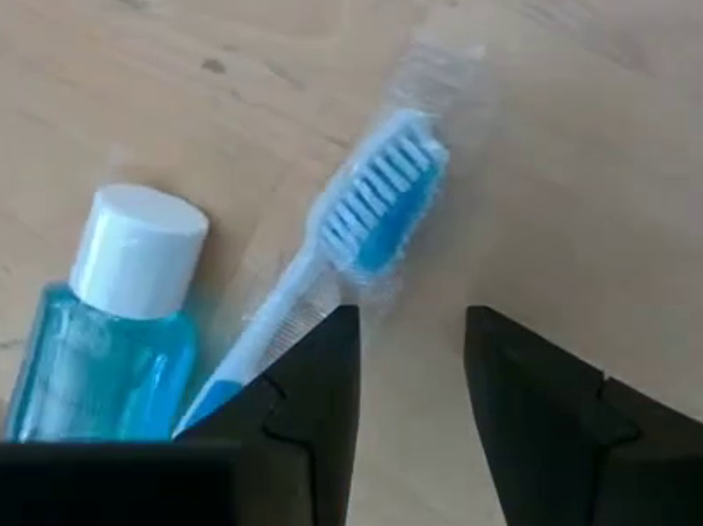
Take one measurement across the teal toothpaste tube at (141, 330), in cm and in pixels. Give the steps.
Real span ~ 3.3 cm
Endpoints: (42, 304), (196, 345)
Apparent span = sqrt((196 - 42)**2 + (345 - 304)**2) = 159 px
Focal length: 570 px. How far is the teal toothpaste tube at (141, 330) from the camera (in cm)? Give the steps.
Distance from the camera = focal length * real span / apparent span = 570 * 3.3 / 159 = 11.8 cm
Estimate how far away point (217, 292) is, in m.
0.126
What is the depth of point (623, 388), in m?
0.071
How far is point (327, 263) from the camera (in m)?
0.114
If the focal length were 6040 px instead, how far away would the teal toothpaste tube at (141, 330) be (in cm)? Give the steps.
Distance from the camera = focal length * real span / apparent span = 6040 * 3.3 / 159 = 125.4 cm
